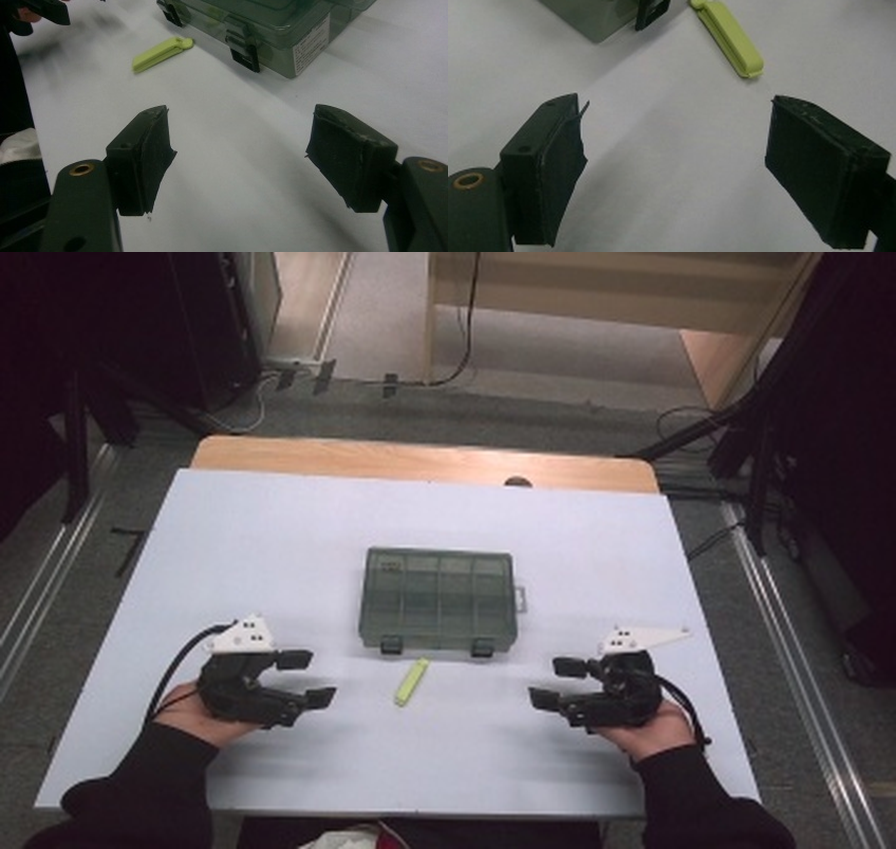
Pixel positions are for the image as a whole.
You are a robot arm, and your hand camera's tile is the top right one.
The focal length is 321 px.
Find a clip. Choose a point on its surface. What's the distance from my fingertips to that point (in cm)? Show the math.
Where the fingertips would meet: pixel (670, 119), depth ~ 11.2 cm
Clip: pixel (728, 46), depth ~ 18.7 cm
Forward = object depth - fingertip depth = 18.7 - 11.2 = 7.5 cm
Right of the fingertips ~ 4.1 cm
Down from the fingertips ~ -4.1 cm
Straight-line distance = sqrt(forward**2 + right**2 + down**2) = sqrt(7.5**2 + 4.1**2 + (-4.1)**2) = 9.5 cm
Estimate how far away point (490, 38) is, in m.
0.158
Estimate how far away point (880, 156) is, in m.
0.068
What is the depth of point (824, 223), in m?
0.077
